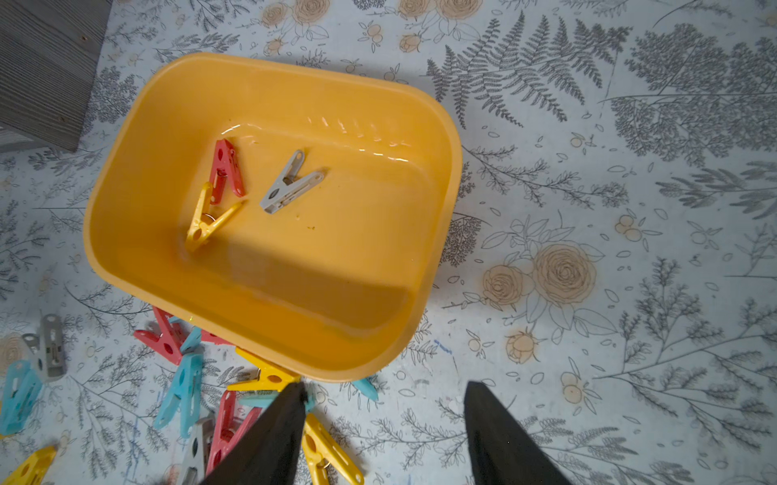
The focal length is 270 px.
Sideways and up-down adjustment to point the claw at the red clothespin located at (225, 169)? (in inches) Answer: Left 5.7 in, up 1.4 in
How far does the hand need to go straight ahead to be even with the red clothespin located at (225, 169)? (in inches) Answer: 7.1 in
